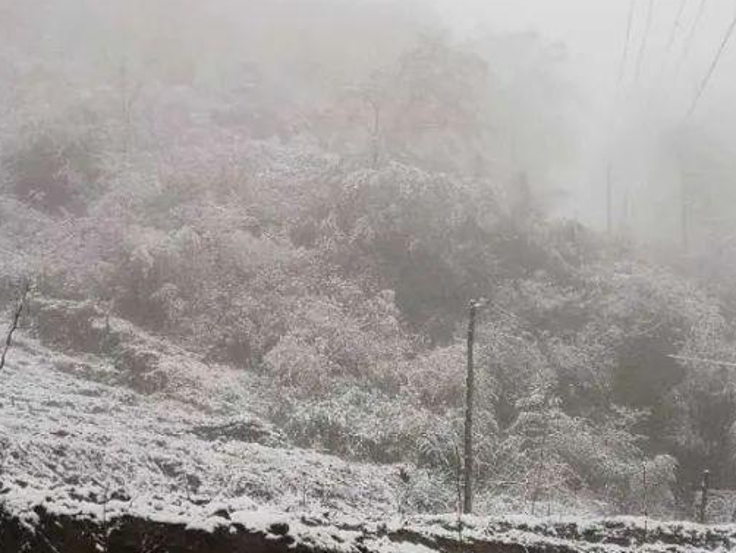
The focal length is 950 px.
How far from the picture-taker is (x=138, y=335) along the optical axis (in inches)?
1460

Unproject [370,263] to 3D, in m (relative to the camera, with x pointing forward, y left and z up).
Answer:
(44.13, -0.21, 0.62)

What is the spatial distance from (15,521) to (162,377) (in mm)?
26053

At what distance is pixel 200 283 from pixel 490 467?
1445cm

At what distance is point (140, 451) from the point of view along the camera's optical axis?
2575 cm

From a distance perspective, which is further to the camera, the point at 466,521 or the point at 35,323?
the point at 35,323

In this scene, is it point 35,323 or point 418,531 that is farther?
point 35,323

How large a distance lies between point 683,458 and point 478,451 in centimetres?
1087

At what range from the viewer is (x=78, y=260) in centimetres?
4116

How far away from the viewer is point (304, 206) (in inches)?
1841

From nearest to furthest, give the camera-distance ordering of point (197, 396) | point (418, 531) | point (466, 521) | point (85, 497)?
point (85, 497)
point (418, 531)
point (466, 521)
point (197, 396)

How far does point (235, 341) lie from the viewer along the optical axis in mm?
38252

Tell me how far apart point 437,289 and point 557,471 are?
1307cm

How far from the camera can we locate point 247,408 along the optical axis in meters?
33.6

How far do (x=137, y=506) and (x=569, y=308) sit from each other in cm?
3696

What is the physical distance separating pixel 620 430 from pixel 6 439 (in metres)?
23.9

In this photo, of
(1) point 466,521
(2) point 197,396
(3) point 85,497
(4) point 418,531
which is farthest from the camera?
(2) point 197,396

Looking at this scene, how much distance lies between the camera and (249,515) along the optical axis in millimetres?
9766

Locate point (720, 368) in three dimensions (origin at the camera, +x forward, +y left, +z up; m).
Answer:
(40.79, -15.73, -4.19)

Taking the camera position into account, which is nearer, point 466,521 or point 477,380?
point 466,521

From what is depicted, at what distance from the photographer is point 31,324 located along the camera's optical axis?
122 ft

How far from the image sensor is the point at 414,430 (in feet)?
108

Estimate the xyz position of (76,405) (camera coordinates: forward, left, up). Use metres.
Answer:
(29.79, 8.32, -3.74)
